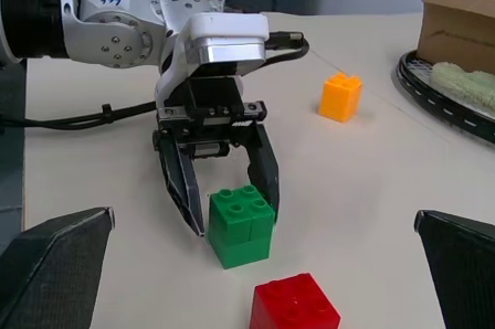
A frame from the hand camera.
The orange-yellow cube at [340, 91] or the red cube at [294, 322], which one's closer?
The red cube
For my lab report, what is the width of the orange-yellow cube at [340, 91]? Round it.
Around 4 centimeters
